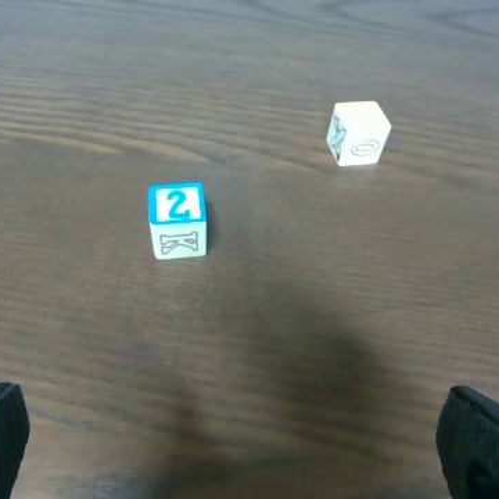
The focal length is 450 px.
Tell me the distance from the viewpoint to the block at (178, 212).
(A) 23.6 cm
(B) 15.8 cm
(A)
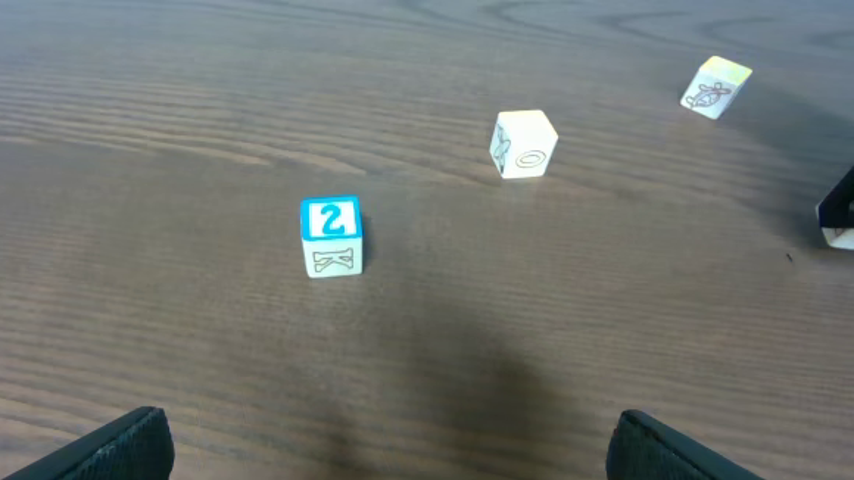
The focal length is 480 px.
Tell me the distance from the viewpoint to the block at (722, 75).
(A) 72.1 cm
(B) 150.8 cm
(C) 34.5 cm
(C)
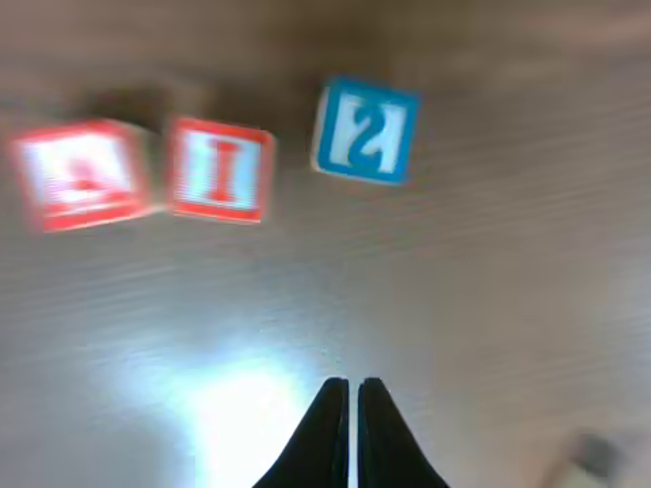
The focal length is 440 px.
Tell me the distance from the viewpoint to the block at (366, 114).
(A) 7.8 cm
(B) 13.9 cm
(B)
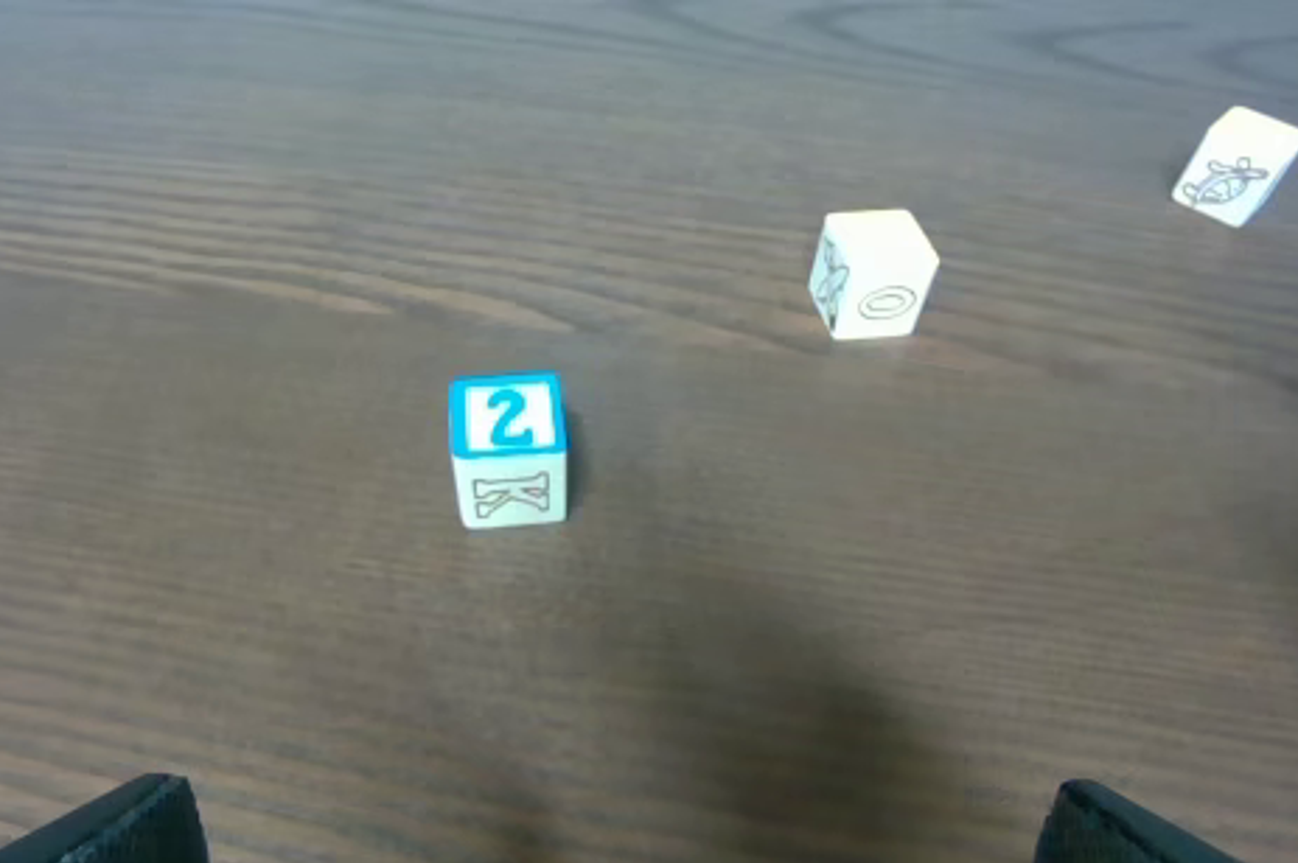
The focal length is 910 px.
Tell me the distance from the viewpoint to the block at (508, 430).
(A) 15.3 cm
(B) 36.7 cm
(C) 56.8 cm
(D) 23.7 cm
(D)
